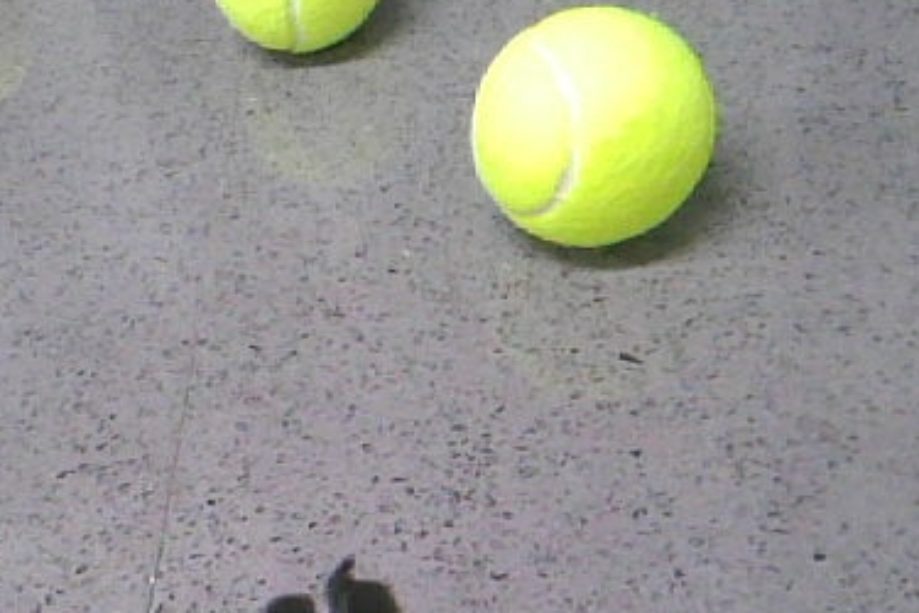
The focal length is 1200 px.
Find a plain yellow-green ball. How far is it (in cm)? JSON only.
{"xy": [596, 101], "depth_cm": 31.8}
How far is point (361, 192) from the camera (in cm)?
40.0
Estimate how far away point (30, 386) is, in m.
0.357
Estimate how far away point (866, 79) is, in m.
0.397
